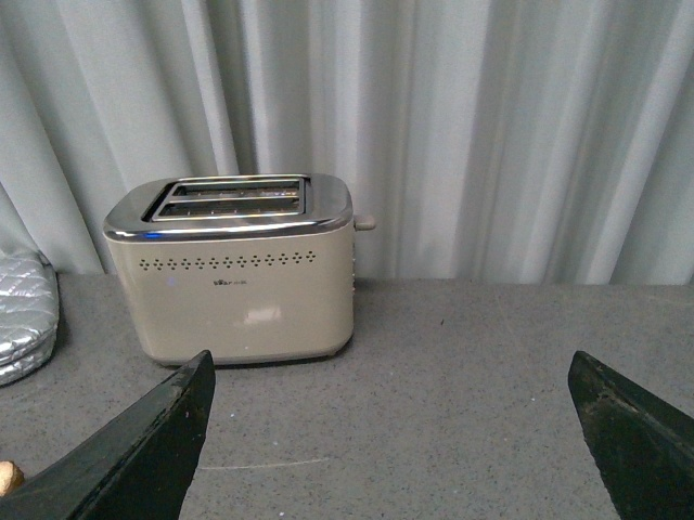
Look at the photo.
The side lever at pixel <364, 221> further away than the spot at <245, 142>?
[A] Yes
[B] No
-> B
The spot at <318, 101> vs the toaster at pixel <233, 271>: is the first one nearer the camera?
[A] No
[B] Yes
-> A
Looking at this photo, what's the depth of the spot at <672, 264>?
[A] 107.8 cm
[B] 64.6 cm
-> B
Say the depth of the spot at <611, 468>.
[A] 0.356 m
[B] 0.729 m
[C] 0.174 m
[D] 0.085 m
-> D
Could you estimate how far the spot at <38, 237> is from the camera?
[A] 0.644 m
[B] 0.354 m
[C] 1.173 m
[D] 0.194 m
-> A
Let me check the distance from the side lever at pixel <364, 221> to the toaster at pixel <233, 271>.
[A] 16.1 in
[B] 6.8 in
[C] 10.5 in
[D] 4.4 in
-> B
